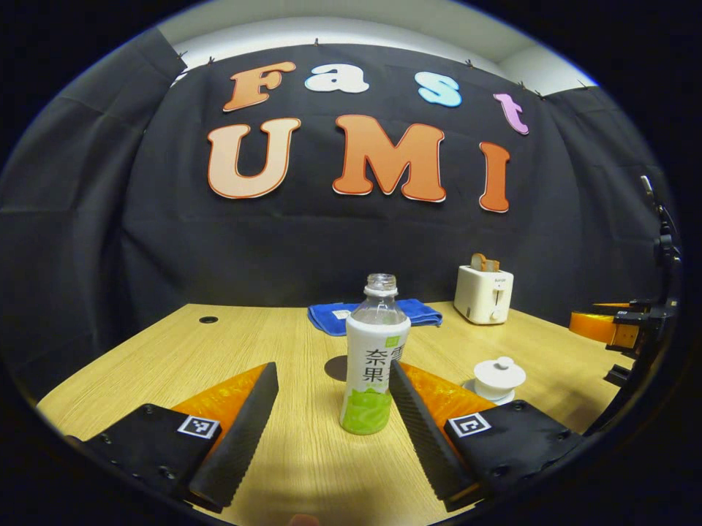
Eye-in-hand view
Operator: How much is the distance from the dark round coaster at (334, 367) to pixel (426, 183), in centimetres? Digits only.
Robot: 63.9
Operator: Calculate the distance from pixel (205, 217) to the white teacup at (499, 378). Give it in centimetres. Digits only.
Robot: 83.6
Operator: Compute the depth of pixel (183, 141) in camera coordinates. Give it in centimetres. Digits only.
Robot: 55.9
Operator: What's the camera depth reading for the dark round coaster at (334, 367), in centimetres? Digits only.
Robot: 39.0
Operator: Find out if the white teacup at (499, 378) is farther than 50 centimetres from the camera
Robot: No.
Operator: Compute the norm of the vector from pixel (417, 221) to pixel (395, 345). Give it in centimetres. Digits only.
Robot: 59.4
